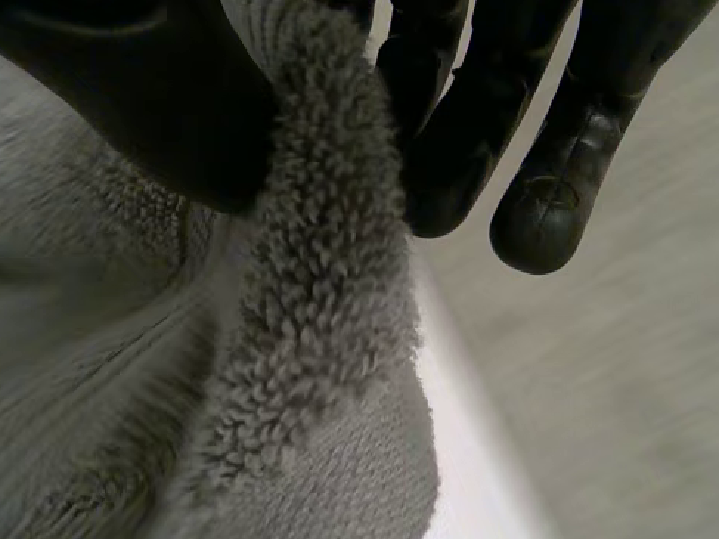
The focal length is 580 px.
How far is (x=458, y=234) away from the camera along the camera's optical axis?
0.683 meters

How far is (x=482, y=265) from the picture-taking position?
26.34 inches

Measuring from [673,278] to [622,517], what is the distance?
24.9 centimetres

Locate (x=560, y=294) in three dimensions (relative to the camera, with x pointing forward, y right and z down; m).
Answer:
(0.623, 0.214, 0.027)

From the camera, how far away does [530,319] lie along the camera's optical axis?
0.640 meters

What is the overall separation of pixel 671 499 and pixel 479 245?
12.64 inches

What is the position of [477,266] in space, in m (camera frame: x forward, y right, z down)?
(0.672, 0.136, -0.003)

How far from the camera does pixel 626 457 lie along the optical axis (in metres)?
0.589

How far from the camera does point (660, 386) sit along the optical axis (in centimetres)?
57.2

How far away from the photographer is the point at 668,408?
569 millimetres

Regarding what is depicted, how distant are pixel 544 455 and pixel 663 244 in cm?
25.5

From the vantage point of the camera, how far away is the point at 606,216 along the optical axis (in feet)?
1.961

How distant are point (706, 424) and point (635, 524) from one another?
0.415ft

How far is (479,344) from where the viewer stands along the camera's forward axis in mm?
672

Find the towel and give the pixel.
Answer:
(328,266)
